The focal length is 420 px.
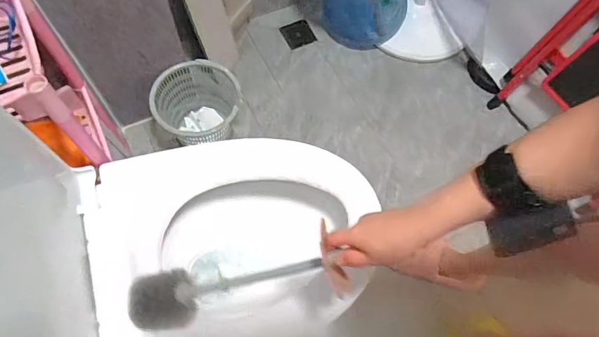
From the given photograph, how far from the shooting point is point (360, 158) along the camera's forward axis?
48.29 inches

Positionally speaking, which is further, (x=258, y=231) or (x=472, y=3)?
(x=472, y=3)

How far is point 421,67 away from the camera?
1.380m

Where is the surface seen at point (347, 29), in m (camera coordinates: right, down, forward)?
(0.157, -0.454, 1.358)

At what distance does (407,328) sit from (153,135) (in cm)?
88.9

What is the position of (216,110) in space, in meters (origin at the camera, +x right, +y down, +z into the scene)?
(-0.244, -0.171, 1.234)

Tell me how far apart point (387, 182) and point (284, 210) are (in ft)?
1.383

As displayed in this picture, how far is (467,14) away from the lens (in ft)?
4.191

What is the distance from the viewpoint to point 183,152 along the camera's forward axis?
2.402 ft

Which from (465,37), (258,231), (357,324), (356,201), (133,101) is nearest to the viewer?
(356,201)

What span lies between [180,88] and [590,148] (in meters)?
1.000

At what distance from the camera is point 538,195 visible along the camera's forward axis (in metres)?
0.371

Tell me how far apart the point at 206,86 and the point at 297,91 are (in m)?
0.321

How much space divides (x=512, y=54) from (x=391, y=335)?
0.888 metres

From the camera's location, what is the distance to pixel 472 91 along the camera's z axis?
1347 millimetres

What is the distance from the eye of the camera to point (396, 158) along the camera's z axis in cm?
123.4

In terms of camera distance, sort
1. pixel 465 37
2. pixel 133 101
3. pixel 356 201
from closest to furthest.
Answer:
pixel 356 201
pixel 133 101
pixel 465 37

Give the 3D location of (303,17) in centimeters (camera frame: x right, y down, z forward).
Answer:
(1.4, -54.0, 149.0)

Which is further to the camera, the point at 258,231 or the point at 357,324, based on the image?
the point at 357,324

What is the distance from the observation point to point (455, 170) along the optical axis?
1.211 meters

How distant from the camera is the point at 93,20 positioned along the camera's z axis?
859mm

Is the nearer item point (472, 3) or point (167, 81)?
point (167, 81)

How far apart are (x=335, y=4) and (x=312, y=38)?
0.184 m
